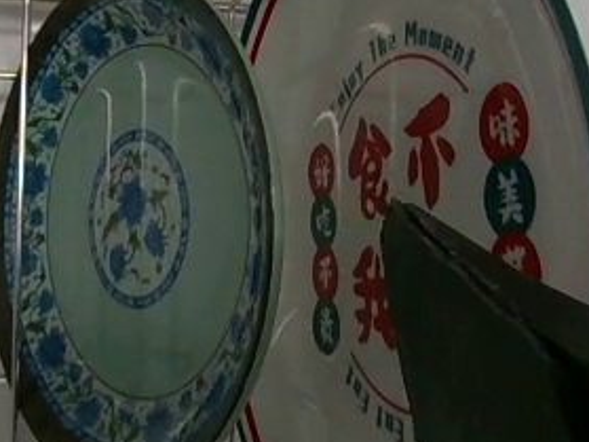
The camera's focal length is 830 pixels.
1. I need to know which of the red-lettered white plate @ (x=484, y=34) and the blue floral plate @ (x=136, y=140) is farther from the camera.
The blue floral plate
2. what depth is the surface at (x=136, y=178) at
About 0.250 metres
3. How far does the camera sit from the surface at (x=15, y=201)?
About 0.290 metres
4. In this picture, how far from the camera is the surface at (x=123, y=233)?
About 0.254 metres
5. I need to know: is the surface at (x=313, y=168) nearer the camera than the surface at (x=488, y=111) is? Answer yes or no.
No
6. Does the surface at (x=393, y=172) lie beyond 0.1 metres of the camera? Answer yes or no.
Yes
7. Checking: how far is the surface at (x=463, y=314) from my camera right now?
About 0.109 metres
